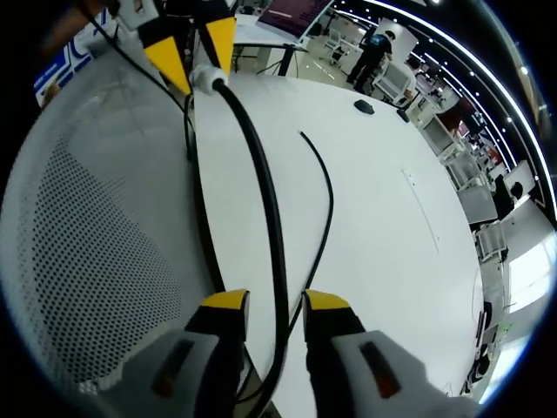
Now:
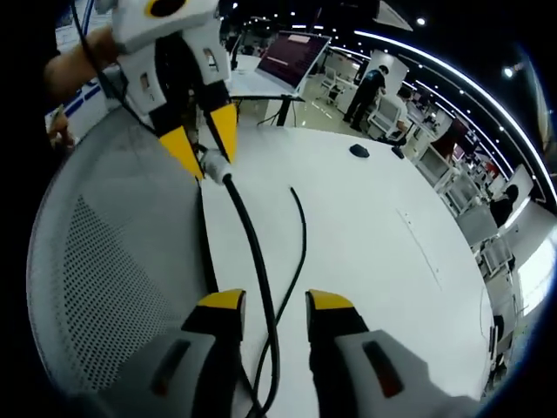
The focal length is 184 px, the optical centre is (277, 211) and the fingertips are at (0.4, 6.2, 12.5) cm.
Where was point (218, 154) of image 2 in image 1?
[209, 65]
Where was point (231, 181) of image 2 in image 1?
[224, 86]
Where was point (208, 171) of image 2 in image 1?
[196, 82]
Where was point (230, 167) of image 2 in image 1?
[221, 73]
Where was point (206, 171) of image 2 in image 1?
[195, 84]
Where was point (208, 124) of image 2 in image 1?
[202, 37]
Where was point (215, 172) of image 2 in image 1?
[204, 80]
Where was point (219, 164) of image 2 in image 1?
[209, 71]
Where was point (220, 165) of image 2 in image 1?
[210, 71]
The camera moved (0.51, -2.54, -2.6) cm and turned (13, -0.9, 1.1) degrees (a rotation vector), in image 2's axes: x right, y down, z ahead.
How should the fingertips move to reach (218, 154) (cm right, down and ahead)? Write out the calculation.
Same point in image 1: (209, 65)
Lens distortion: too large to triangulate
Estimated depth ~ 13.8 cm
Right of the camera ~ -4.8 cm
Down from the camera ~ -4.6 cm
Offset = (right, down, depth) - fingertips = (-4.8, -4.6, 13.8) - (0.4, 6.2, 12.5) = (-5.2, -10.8, 1.3) cm
Between the fingers? no
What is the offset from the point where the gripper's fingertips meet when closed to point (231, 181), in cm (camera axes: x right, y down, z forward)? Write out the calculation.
Same point in image 1: (224, 86)
Lens distortion: too large to triangulate
Estimated depth ~ 13.5 cm
Right of the camera = (x - centre x) * depth / focal length = (231 - 277) * 13.5 / 184 = -3.4 cm
Down from the camera = (y - centre y) * depth / focal length = (181 - 211) * 13.5 / 184 = -2.2 cm
Offset = (right, down, depth) - fingertips = (-3.4, -2.2, 13.5) - (0.4, 6.2, 12.5) = (-3.8, -8.4, 1.0) cm
Between the fingers? no
